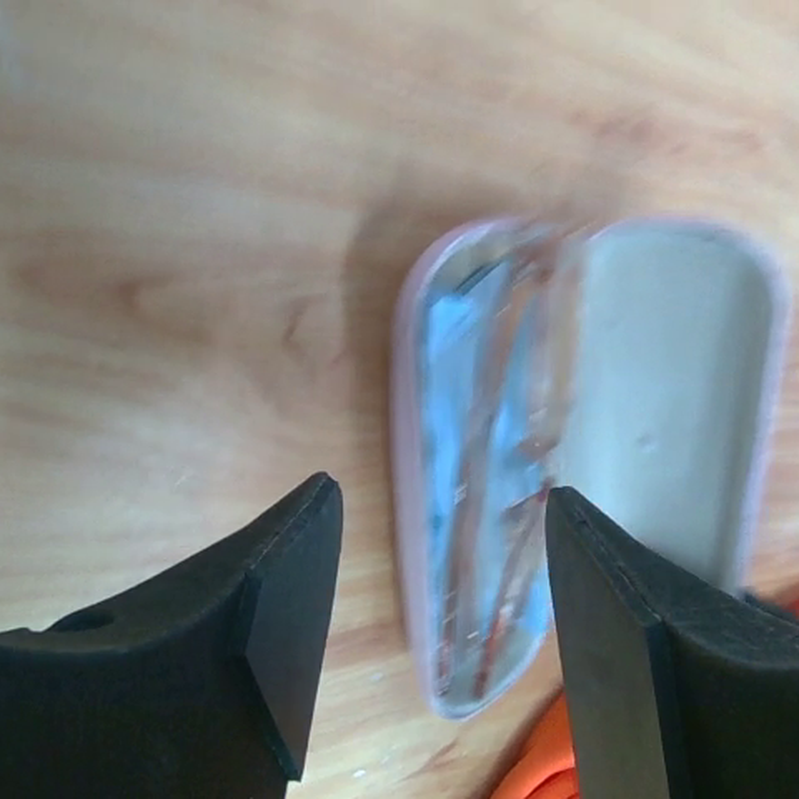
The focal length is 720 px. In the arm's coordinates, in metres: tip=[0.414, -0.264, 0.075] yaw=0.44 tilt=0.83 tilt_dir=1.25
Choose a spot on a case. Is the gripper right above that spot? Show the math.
Case: at (668, 383)
Where the gripper would land: (310, 417)
Error right in the picture ≈ 0.095 m
Error up in the picture ≈ 0.005 m
Picture right, in the arm's axes = (cos(yaw), sin(yaw)) = (cos(0.44), sin(0.44)) = (0.905, 0.426)
Picture up, in the arm's axes = (-sin(yaw), cos(yaw)) = (-0.426, 0.905)
Move = error right * picture right + error up * picture up = 0.095 * (0.905, 0.426) + 0.005 * (-0.426, 0.905) = (0.084, 0.045) m
Goal = tip + move = (0.414, -0.264) + (0.084, 0.045) = (0.498, -0.219) m
Distance to move = sqrt(0.084^2 + 0.045^2) = 0.095 m
Lined up (within 0.02 m)? 0.095 >= 0.02, so no
